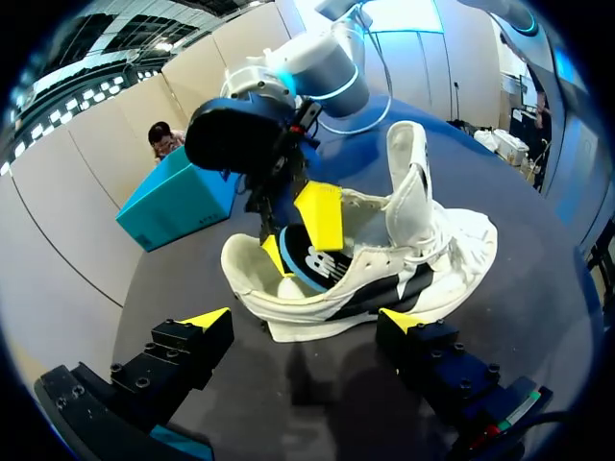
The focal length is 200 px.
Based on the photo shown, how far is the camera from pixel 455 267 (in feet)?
0.47

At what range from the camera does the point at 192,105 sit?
6.267 feet

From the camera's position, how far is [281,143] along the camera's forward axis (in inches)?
5.89

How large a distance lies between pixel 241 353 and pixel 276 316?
98mm

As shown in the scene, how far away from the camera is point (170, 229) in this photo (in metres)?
0.40

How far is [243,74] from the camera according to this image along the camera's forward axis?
0.626 feet

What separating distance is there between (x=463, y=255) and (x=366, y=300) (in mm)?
96

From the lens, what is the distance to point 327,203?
0.396ft

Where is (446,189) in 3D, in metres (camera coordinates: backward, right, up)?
(-0.277, 0.237, 0.077)

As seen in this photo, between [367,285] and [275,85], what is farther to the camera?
[275,85]

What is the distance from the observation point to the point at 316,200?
0.12 meters

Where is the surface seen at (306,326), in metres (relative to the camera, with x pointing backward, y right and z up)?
(-0.182, 0.000, -0.087)

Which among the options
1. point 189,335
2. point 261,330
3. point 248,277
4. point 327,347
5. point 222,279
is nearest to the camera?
point 189,335

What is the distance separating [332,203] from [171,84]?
2.98 metres

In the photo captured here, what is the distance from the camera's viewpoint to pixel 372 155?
1.330ft

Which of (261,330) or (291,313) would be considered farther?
(261,330)

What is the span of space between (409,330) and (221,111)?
0.18 m
